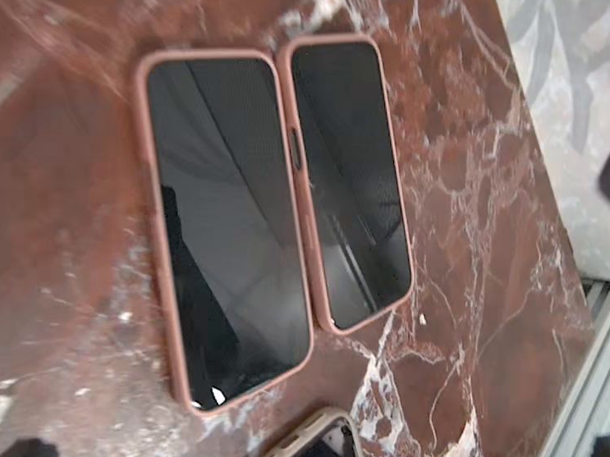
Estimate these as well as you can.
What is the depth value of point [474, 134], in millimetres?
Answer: 401 millimetres
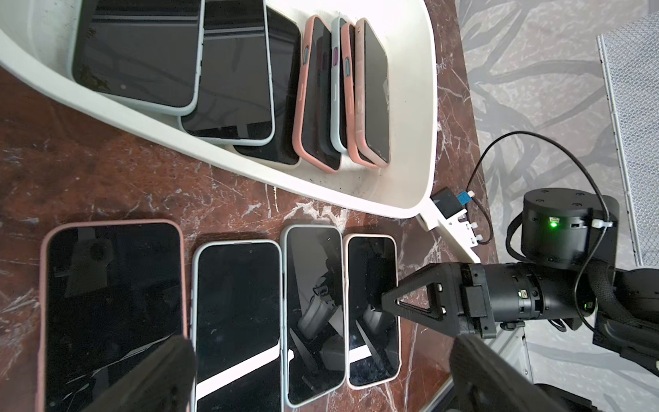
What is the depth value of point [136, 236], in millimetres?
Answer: 178 millimetres
